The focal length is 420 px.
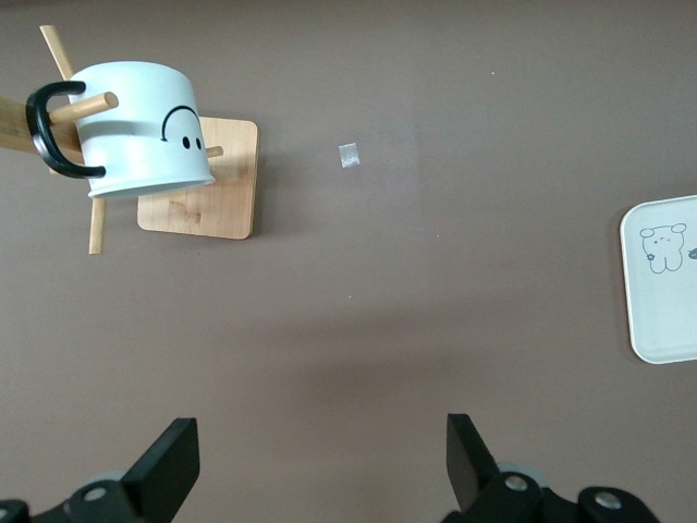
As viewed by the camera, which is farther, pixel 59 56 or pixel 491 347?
pixel 491 347

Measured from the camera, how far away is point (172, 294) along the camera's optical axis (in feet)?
1.985

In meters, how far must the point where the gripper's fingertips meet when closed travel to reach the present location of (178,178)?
0.230

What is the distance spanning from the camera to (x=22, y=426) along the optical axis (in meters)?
0.639

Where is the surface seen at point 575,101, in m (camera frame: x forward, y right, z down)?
(0.546, 0.292, -0.215)

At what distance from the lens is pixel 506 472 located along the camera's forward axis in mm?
108

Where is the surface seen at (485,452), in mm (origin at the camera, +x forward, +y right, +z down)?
(121, 38, 54)

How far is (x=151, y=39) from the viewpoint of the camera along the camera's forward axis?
1.872ft

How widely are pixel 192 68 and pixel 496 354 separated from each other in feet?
1.883

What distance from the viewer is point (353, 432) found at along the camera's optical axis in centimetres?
60.8

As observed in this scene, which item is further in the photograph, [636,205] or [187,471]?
[636,205]

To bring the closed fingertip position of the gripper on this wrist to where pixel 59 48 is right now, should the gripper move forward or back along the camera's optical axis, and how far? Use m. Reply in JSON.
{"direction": "forward", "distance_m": 0.172}

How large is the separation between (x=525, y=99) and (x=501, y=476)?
55.2cm

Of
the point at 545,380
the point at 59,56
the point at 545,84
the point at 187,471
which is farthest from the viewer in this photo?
the point at 545,380

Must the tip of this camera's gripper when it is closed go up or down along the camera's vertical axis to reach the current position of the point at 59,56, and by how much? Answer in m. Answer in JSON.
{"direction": "up", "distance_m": 0.232}

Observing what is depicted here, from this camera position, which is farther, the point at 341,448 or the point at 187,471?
the point at 341,448

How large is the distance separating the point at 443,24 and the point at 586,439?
59.9 centimetres

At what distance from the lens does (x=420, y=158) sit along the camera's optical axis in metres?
0.566

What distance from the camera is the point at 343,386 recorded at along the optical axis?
60.3cm

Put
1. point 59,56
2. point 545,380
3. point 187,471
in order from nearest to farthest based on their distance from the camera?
point 187,471
point 59,56
point 545,380

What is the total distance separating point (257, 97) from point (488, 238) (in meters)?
0.366

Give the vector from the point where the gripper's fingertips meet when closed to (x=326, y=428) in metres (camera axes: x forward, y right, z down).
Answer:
(0.446, -0.027, 0.173)

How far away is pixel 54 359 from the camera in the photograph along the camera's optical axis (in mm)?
625

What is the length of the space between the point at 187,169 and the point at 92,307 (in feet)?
1.357

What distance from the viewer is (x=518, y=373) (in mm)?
586

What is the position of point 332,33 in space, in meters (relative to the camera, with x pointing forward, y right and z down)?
(0.556, -0.026, -0.308)

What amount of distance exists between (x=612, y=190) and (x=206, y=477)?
2.316ft
